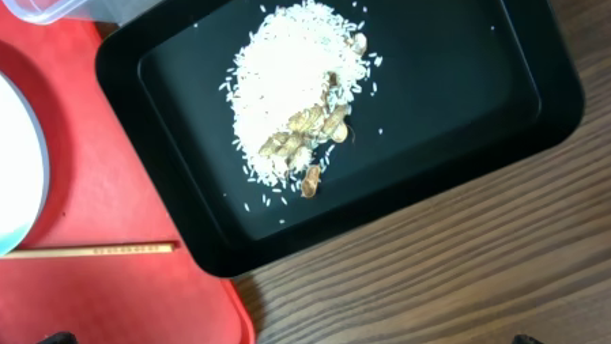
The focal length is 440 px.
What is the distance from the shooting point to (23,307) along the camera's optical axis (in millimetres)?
391

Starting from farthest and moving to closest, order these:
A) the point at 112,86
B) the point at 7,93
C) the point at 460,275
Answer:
the point at 7,93 → the point at 460,275 → the point at 112,86

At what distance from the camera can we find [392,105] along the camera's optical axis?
308 millimetres

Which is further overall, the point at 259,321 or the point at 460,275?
the point at 259,321

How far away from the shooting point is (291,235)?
1.088 ft

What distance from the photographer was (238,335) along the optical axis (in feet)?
1.19

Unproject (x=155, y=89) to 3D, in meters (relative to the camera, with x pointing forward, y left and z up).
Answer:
(0.331, 0.112, 0.062)

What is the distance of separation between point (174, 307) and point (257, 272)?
0.08 m

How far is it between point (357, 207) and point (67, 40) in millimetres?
253

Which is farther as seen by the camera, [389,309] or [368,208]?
[389,309]

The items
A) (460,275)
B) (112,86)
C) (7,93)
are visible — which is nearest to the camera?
(112,86)

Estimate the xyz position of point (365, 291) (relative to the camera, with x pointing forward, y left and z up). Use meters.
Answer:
(0.339, -0.046, -0.093)

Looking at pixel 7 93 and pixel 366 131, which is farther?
pixel 7 93

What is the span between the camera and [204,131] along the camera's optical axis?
33.2cm

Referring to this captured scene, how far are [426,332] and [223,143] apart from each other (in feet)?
0.70

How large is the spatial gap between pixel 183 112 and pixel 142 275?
0.14 metres

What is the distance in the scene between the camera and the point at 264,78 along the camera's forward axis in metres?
0.32

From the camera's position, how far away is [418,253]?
327 millimetres

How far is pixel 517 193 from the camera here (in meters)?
0.31

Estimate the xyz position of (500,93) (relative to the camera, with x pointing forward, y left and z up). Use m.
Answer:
(0.297, -0.128, 0.052)

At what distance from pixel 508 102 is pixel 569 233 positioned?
0.10 metres

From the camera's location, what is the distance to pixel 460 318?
0.33 metres
